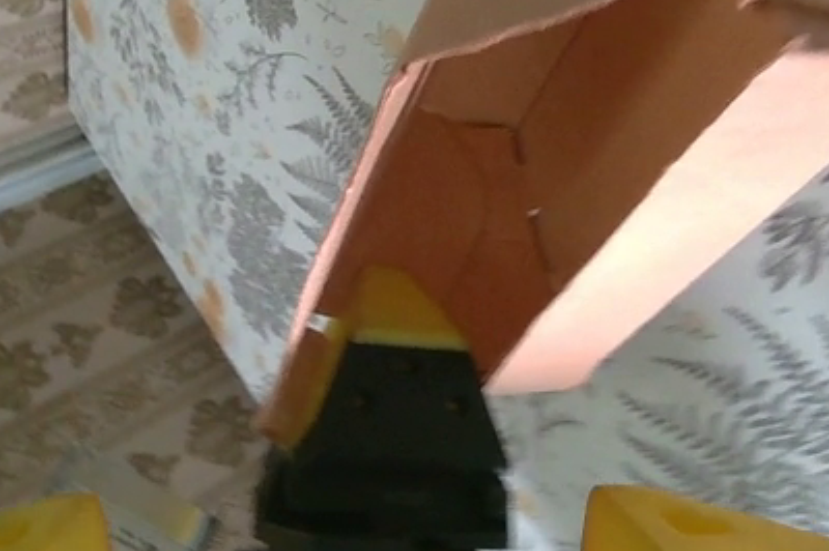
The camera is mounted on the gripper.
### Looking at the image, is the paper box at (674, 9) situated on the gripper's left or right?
Right

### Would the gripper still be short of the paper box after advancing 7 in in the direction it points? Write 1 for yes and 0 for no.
0

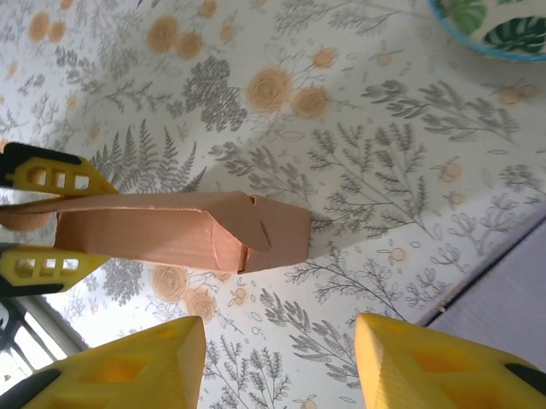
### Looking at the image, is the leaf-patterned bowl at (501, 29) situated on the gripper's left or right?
Right

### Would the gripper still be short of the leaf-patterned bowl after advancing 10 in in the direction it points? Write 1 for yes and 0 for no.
0

